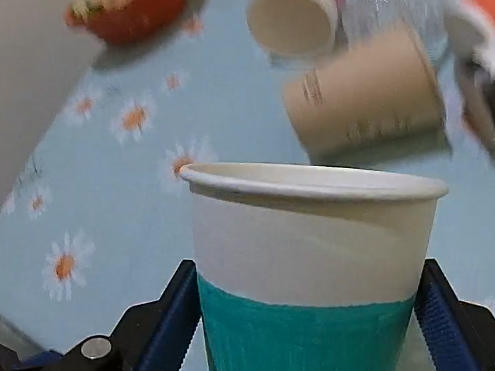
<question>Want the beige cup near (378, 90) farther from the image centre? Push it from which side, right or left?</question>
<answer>left</answer>
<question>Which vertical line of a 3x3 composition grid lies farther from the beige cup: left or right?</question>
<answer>left</answer>
